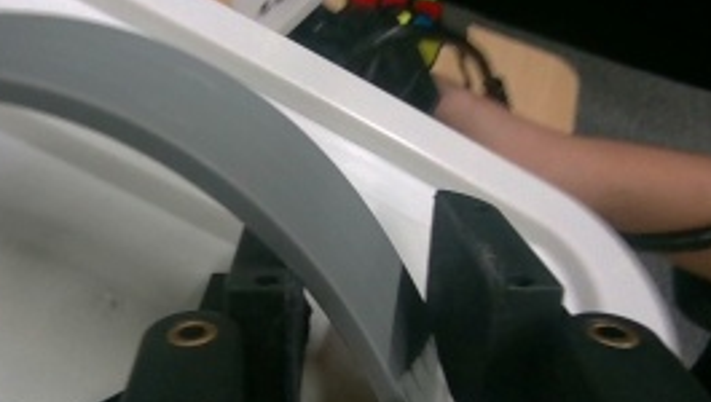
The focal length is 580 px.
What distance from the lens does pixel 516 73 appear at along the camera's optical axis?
0.424 meters

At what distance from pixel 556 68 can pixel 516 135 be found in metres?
0.177

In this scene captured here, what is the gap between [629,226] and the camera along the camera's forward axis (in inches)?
12.40

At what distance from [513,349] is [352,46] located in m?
0.155

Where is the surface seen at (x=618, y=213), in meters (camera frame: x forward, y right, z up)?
(0.309, 0.135, -0.006)

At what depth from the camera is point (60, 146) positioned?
0.122m

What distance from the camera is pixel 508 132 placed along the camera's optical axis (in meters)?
0.286

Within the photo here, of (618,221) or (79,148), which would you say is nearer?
(79,148)

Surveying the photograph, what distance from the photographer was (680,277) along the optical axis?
0.358 m

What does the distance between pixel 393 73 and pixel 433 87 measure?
2.6 cm

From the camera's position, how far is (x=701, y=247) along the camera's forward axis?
0.311 meters

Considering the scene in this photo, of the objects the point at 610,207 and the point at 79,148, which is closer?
the point at 79,148

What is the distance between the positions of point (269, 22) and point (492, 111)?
127 millimetres

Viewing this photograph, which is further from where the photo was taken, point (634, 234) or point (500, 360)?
point (634, 234)

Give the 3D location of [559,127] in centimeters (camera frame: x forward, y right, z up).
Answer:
(40.1, 13.5, 4.9)

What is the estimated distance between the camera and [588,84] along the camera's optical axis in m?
1.427

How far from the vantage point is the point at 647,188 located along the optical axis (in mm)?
306

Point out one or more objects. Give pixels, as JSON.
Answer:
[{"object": "grey handle", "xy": [186, 129]}]
